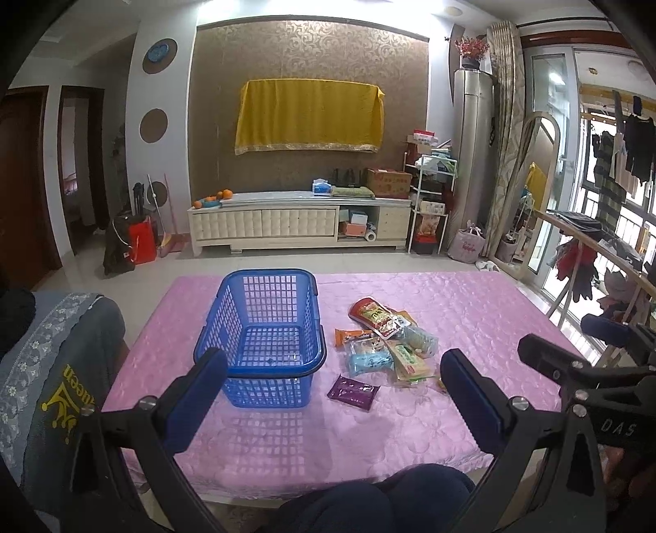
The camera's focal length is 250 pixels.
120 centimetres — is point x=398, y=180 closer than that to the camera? no
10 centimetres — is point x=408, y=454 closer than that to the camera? no
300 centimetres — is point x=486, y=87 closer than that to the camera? yes
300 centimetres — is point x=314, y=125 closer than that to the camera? yes
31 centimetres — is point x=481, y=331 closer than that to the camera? no
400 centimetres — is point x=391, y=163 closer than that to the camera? yes
